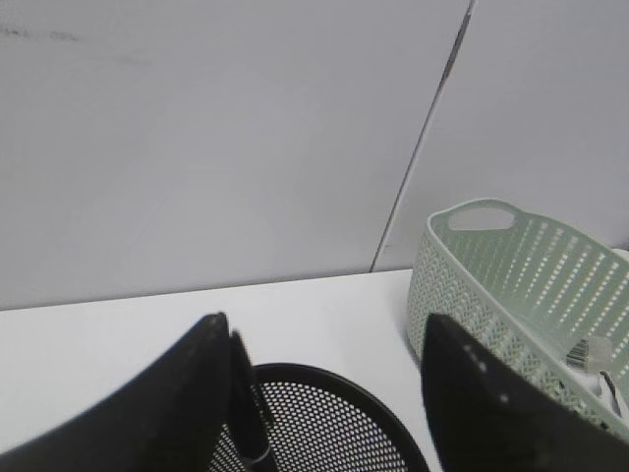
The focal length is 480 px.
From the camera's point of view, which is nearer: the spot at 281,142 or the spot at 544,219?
The spot at 281,142.
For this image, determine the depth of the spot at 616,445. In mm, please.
67mm, roughly.
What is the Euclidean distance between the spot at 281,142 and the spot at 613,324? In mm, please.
I'd say 263mm.
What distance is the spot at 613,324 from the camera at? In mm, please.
That's 341mm.
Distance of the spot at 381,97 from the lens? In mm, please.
It's 311mm away.
